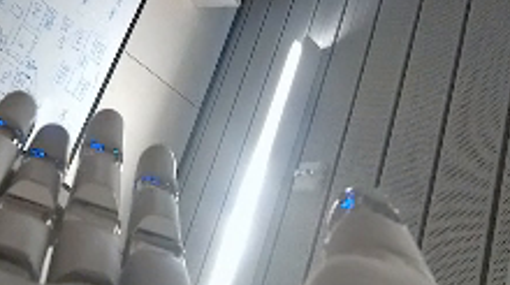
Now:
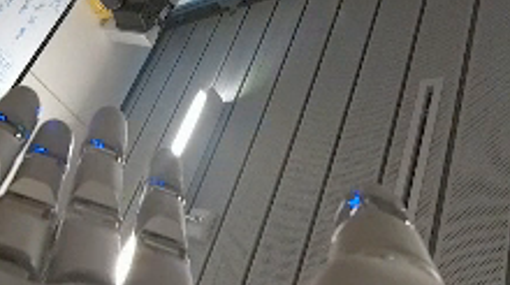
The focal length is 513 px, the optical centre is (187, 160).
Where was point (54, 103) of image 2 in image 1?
[149, 79]
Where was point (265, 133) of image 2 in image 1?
[371, 73]
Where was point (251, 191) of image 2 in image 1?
[362, 136]
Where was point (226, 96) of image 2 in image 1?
[323, 42]
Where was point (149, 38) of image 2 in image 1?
out of view
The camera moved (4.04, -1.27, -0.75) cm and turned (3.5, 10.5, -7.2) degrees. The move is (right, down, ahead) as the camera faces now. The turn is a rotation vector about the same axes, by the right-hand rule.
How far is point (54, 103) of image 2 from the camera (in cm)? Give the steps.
Same point in image 1: (149, 79)
Lens distortion: small, but non-square pixels can throw off triangulation
Depth by eye ≈ 242.0 cm
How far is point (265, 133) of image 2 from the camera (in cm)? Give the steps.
Same point in image 1: (371, 73)
Lens distortion: small, but non-square pixels can throw off triangulation
Depth by eye ≈ 204.3 cm
